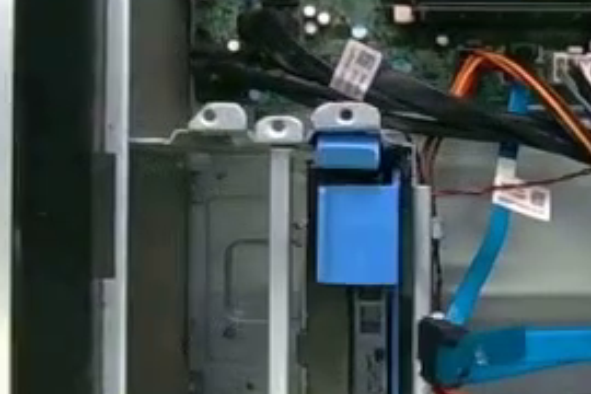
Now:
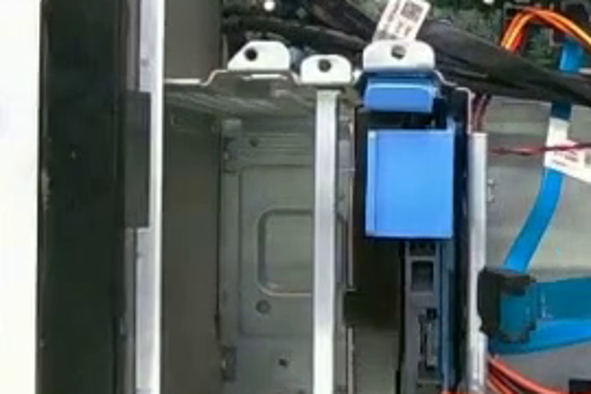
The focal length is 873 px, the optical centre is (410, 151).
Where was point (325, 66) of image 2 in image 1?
[278, 127]
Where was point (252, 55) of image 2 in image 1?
[211, 116]
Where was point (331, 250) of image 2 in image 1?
[285, 295]
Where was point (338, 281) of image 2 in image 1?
[291, 324]
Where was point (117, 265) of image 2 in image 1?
[84, 315]
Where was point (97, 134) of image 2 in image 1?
[66, 193]
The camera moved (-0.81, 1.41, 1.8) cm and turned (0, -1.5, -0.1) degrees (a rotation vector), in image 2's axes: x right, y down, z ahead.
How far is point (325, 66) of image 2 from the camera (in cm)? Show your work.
Match in image 1: (278, 127)
Lens distortion: small
Without the rotation = (278, 127) rotated by (0, 1.5, 0.1) degrees = (301, 127)
Shift in y = 127 - 66 = 61 px
Pixels from centre = 127 - 151 = -24 px
Depth = (focal length · move down - pixels from centre · move ahead) / shift = (873 · 1.41 - (-24) · 1.8) / 61 = (1230.93 - (-43.2)) / 61 = 1274.13 / 61 = 20.9 cm
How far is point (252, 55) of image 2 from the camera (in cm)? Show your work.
Match in image 1: (211, 116)
Lens distortion: small
Without the rotation = (211, 116) rotated by (0, 1.5, 0.1) degrees = (235, 116)
Shift in y = 116 - 55 = 61 px
Pixels from centre = 116 - 151 = -35 px
Depth = (focal length · move down - pixels from centre · move ahead) / shift = (873 · 1.41 - (-35) · 1.8) / 61 = (1230.93 - (-63)) / 61 = 1293.93 / 61 = 21.2 cm
